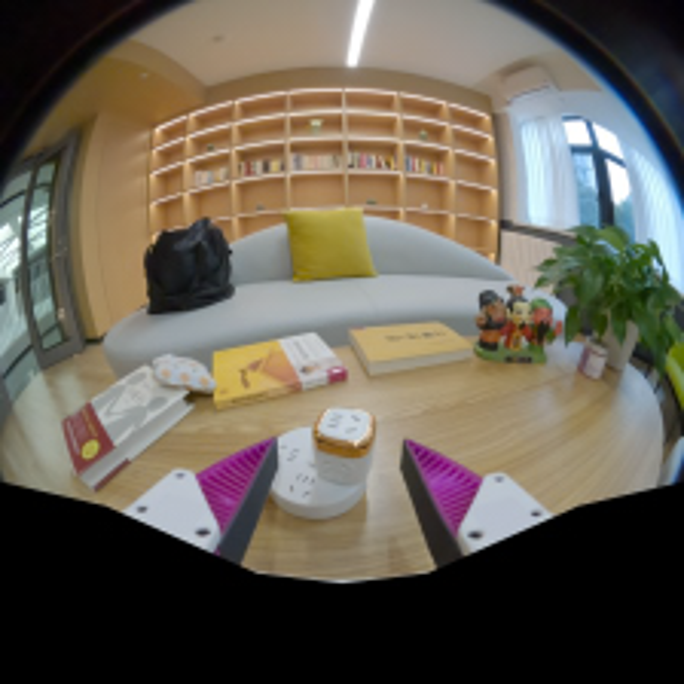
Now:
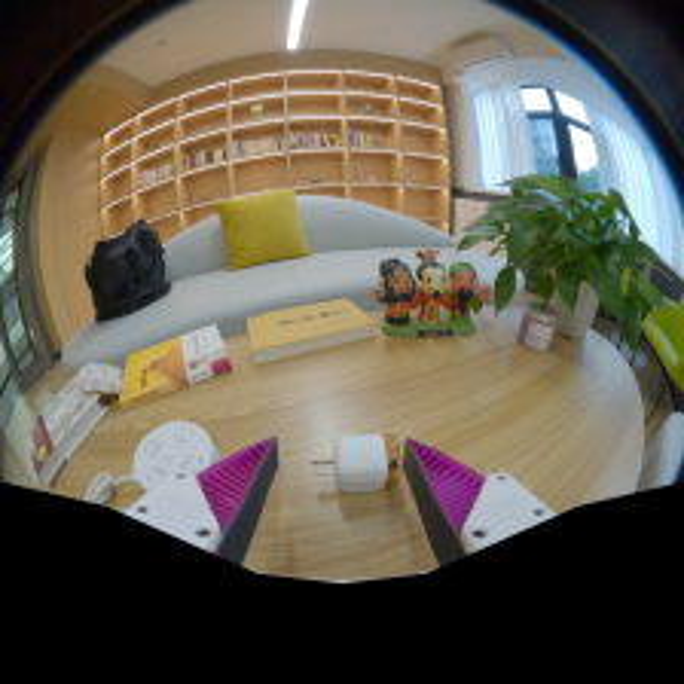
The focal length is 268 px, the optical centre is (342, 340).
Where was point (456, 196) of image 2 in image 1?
[503, 229]
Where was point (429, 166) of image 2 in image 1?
[478, 196]
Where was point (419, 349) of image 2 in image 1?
[509, 372]
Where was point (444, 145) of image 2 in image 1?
[493, 176]
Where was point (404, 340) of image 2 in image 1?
[495, 364]
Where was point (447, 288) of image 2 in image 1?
[531, 320]
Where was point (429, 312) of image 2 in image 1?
[514, 341]
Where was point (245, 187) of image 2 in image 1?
[302, 201]
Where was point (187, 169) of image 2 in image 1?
[243, 176]
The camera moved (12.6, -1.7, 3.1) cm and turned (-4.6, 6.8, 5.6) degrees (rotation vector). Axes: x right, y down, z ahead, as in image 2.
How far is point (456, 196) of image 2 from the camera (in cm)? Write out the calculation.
Same point in image 1: (503, 229)
Lens distortion: too large to triangulate
Depth by eye ~ 255.3 cm
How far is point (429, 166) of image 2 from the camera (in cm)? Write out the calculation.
Same point in image 1: (478, 196)
Lens distortion: too large to triangulate
Depth by eye ~ 250.4 cm
